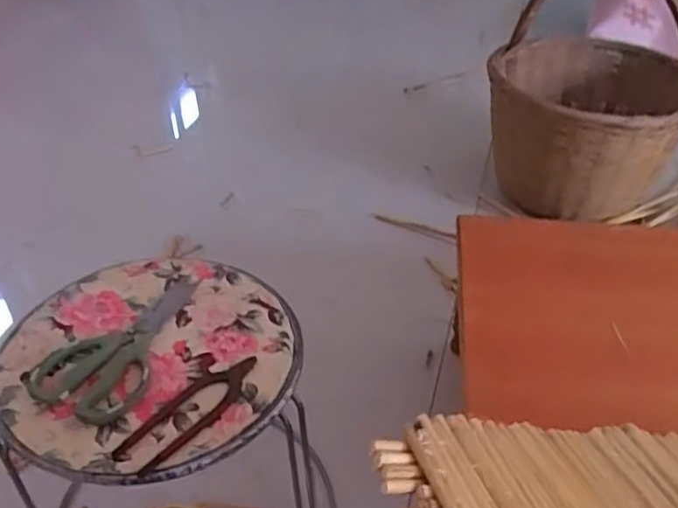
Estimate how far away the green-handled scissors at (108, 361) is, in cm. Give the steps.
Edges: (22, 384), (197, 282)
Real size parallel to the image plane ≈ 20.2 cm
Size in the image = √((197 − 22)² + (384 − 282)²) = 203 px
Focal length ≈ 670 px
Depth = focal length × real size / size in the image = 670 × 20.2 / 203 = 66.7 cm
